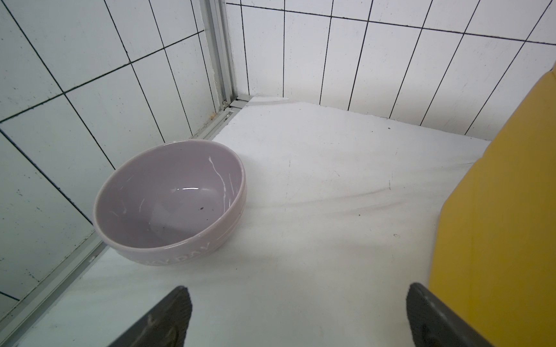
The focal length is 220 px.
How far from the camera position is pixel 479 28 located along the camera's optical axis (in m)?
0.277

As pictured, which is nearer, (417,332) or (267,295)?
(417,332)

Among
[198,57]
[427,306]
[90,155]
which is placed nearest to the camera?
[427,306]

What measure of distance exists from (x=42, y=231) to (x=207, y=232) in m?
0.202

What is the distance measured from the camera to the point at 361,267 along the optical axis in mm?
194

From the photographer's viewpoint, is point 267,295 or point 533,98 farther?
point 267,295

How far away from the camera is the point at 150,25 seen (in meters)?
0.298

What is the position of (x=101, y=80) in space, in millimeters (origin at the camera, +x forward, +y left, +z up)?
(257, 197, 98)

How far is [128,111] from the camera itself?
29.4 centimetres

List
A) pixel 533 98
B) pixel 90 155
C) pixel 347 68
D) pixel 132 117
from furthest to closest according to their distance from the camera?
1. pixel 347 68
2. pixel 132 117
3. pixel 90 155
4. pixel 533 98

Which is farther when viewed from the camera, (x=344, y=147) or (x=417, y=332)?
(x=344, y=147)

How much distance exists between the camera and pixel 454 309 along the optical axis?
12.2 centimetres

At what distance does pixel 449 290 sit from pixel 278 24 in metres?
0.401

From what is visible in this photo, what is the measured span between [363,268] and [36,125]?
32.3cm

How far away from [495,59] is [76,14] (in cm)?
51.6

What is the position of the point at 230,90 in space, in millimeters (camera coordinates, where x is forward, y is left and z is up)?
(452, 95, 160)

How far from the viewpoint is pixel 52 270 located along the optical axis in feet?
0.800

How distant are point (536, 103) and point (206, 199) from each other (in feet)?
0.864

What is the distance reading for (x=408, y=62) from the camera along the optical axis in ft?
1.081

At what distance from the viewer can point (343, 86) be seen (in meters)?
0.386

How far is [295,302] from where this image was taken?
17.7 centimetres

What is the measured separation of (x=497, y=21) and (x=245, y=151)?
376mm

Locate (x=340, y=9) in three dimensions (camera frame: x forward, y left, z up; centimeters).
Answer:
(32.2, -9.6, 23.6)
